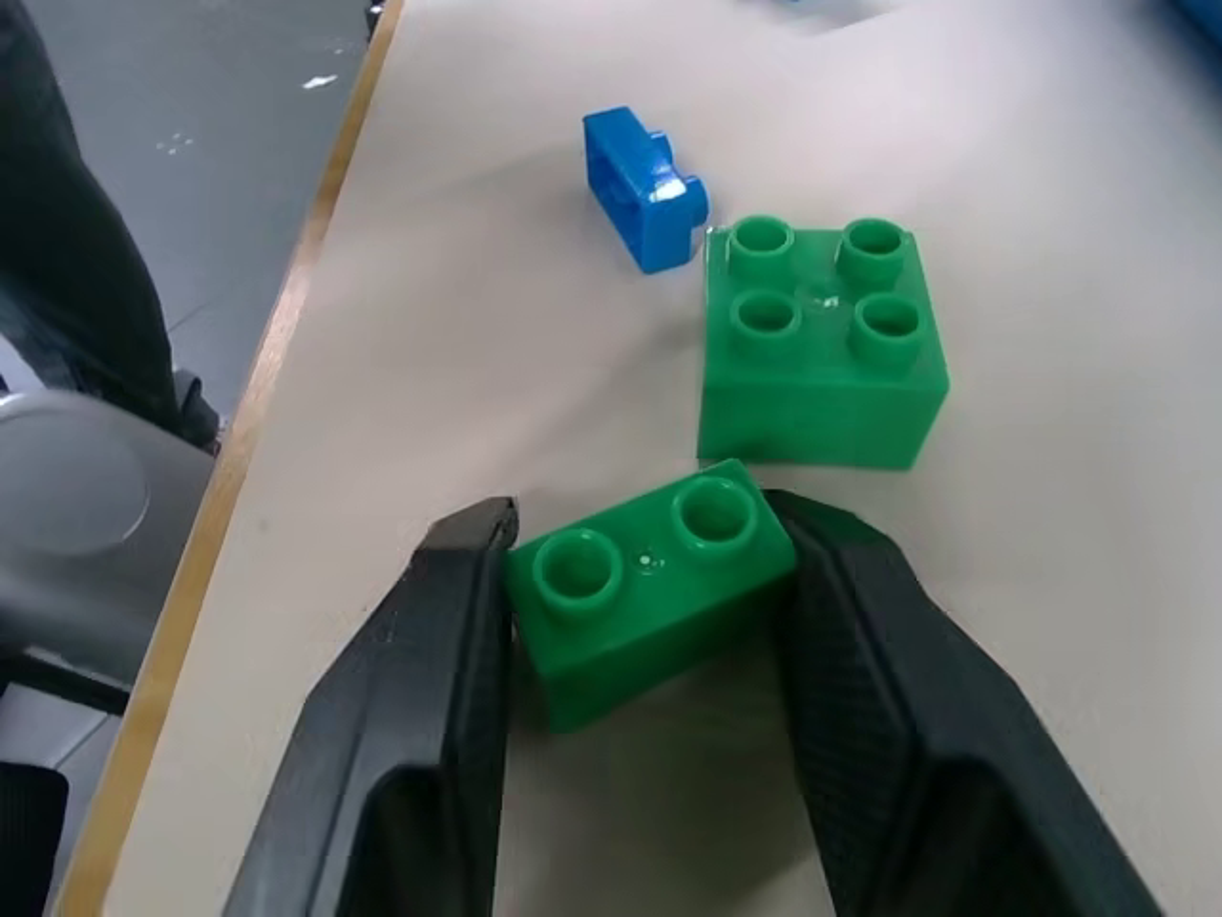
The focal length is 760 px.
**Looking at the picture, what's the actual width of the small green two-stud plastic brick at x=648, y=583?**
3.0 cm

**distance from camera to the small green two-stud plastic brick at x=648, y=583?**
8.0 cm

